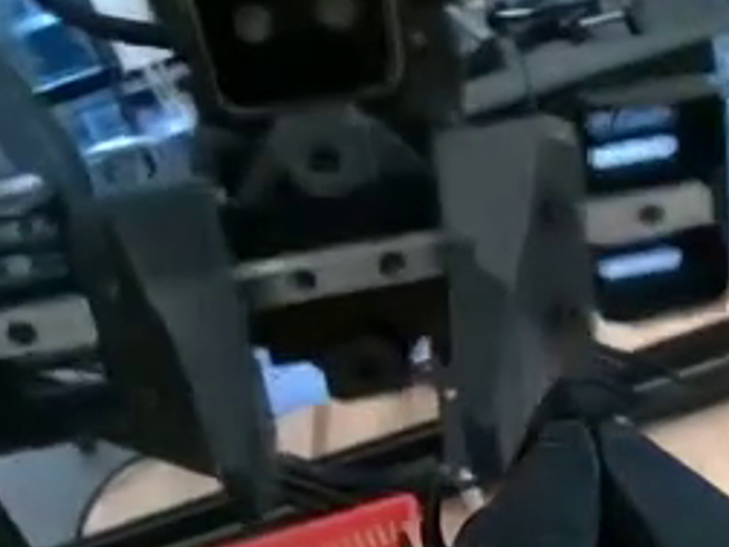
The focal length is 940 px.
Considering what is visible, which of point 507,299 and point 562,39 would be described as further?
point 562,39

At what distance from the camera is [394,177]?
8.44 inches

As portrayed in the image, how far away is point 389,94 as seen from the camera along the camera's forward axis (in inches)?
8.36

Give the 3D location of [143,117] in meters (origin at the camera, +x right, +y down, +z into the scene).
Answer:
(-0.731, -0.530, 3.356)

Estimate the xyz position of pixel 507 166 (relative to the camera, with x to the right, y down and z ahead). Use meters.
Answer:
(0.030, -0.022, 0.189)

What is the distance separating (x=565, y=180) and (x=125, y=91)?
3.279m

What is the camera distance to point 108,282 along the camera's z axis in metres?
0.201

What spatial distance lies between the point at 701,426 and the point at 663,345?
0.285 feet

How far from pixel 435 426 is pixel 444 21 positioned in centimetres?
49.1

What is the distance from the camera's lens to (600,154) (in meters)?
0.213

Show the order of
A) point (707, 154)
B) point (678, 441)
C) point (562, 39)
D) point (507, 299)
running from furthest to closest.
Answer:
point (562, 39) > point (678, 441) > point (707, 154) > point (507, 299)

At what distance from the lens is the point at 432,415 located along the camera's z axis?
719mm

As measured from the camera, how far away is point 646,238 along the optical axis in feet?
0.709

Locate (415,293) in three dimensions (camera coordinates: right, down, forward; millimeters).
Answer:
(13, 5, 219)

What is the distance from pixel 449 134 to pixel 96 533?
1.945 feet

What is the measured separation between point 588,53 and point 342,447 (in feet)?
1.715

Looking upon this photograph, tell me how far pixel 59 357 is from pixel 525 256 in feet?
0.349

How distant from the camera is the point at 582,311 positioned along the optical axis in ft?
0.676

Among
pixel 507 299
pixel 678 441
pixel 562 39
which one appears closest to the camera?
pixel 507 299

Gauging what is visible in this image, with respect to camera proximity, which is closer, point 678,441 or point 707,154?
point 707,154

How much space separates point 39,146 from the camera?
2884 millimetres

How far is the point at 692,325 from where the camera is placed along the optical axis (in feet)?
2.245

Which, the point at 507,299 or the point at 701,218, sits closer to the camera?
the point at 507,299
